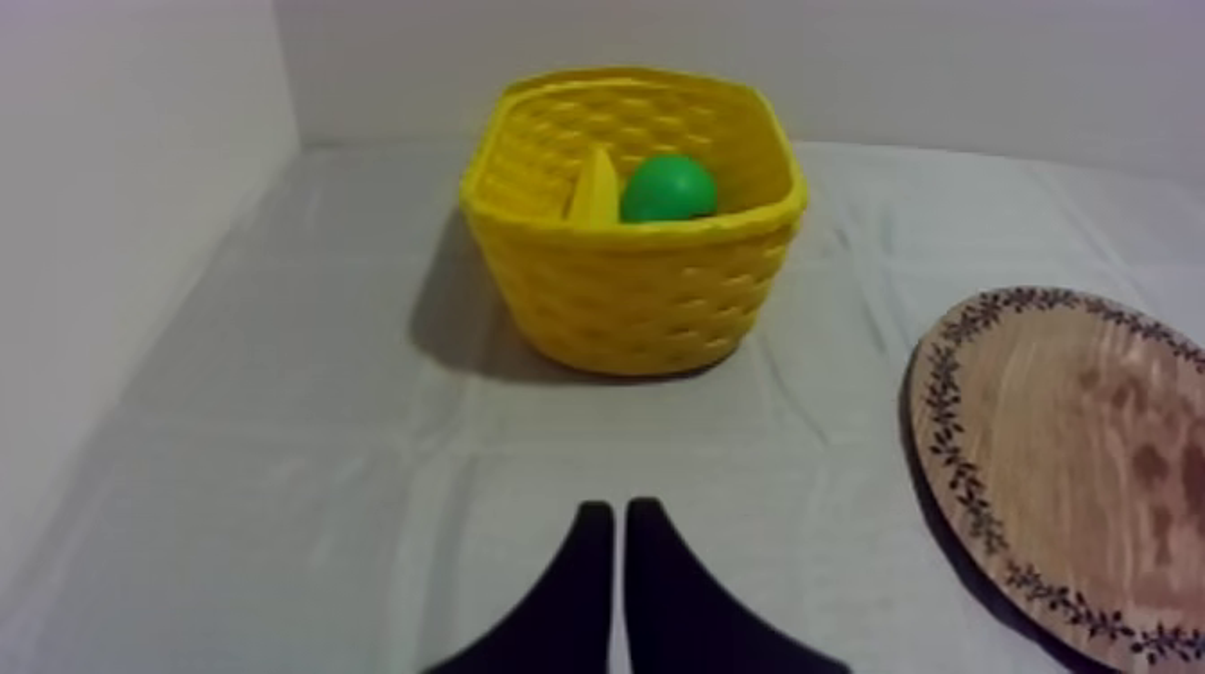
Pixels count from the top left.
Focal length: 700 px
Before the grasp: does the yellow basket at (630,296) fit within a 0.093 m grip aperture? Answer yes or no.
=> No
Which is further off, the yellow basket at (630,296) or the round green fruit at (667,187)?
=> The round green fruit
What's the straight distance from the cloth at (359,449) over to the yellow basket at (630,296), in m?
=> 0.170 m
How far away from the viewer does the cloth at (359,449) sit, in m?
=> 0.366 m
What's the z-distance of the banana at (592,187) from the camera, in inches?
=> 19.3 in
